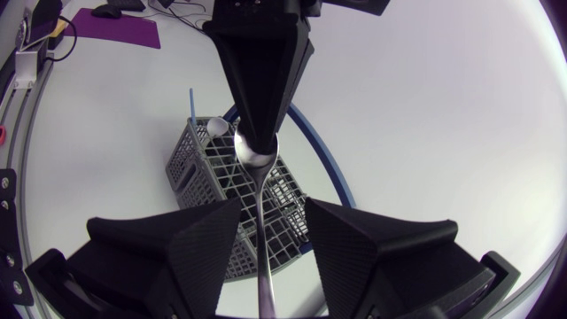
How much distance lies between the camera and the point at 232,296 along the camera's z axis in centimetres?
23.9

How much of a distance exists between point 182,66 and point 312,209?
590mm

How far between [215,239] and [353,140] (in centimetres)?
72.8

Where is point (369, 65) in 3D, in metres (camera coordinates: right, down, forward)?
(0.365, -0.326, 0.668)

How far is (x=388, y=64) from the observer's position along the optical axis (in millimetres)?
624

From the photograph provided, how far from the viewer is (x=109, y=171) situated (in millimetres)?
226

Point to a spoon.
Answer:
[260,221]

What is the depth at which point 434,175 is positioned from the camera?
0.546 m

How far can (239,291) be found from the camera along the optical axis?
0.251m

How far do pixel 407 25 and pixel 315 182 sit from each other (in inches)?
28.07

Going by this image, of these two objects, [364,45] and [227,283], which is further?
[364,45]

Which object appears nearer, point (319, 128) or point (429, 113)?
point (429, 113)

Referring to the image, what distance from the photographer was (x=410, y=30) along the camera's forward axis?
1.788 ft

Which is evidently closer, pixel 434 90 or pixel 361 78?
pixel 434 90

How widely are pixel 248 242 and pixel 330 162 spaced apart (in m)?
0.119

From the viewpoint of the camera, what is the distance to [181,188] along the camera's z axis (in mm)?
277

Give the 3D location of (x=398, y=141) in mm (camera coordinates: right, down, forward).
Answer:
(442, -29, 628)

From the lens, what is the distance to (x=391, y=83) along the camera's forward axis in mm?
627
